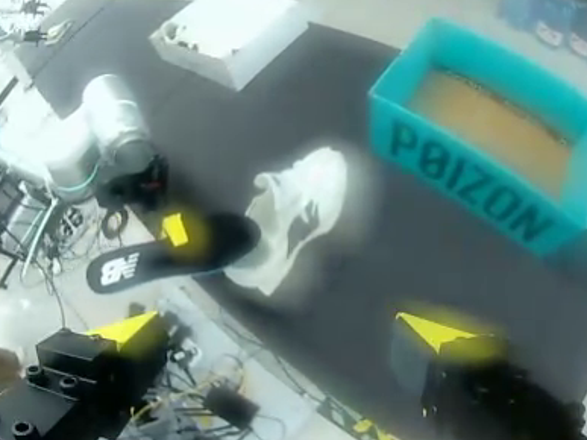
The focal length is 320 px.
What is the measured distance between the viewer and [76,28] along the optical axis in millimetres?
1284

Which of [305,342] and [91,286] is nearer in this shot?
[91,286]

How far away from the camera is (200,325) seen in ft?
3.936

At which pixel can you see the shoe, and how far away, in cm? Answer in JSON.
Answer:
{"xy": [301, 201], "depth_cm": 49.3}

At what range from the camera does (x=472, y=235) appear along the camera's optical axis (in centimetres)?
50.2

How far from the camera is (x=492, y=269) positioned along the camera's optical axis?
473 millimetres

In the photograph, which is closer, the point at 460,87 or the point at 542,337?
the point at 542,337

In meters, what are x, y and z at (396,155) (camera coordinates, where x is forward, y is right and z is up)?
(0.555, 0.188, 0.116)

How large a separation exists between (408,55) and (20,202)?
210.8cm

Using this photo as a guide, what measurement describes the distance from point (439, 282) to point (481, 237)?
4.55 inches

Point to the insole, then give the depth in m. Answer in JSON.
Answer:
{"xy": [164, 261], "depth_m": 0.388}

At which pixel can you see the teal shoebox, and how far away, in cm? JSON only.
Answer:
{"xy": [490, 138], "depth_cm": 54.7}

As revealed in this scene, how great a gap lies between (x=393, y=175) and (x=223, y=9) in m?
0.671

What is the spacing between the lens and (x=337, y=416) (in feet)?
3.521

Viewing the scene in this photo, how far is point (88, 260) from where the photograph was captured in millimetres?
1579

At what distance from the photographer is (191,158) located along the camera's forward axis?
27.07 inches

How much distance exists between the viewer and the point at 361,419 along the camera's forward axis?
3.454 feet

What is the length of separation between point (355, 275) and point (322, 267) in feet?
0.192

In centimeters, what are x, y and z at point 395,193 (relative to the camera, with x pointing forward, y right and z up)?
(56.2, 18.5, 4.7)
